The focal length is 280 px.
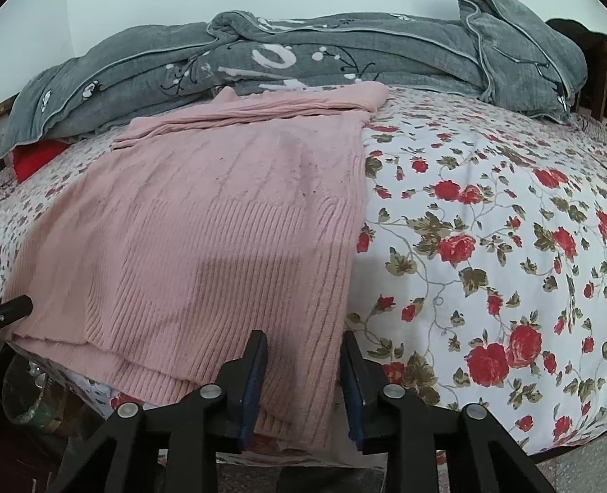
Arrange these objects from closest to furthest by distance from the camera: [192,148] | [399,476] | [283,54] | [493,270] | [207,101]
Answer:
[399,476] → [493,270] → [192,148] → [283,54] → [207,101]

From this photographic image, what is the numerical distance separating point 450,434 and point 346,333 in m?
0.058

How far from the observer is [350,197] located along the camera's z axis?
0.454ft

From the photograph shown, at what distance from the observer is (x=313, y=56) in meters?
0.484

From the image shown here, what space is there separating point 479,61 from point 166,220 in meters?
0.643

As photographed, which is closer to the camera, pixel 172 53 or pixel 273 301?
pixel 273 301

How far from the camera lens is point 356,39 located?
1.473 feet

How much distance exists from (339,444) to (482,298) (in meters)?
0.093

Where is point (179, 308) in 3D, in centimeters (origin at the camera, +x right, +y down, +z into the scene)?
(-6.2, 3.0, 12.7)

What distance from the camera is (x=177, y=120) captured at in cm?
30.2

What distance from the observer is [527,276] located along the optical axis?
0.109m

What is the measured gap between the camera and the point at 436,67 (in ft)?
1.460

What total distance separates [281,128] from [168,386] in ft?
0.686

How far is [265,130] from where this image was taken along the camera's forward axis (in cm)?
22.6

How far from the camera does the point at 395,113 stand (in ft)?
0.904

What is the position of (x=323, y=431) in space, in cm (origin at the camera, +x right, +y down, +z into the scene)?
(0.7, 6.5, 8.3)

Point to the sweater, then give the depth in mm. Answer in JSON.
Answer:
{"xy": [216, 242], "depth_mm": 141}

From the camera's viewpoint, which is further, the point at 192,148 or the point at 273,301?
the point at 192,148
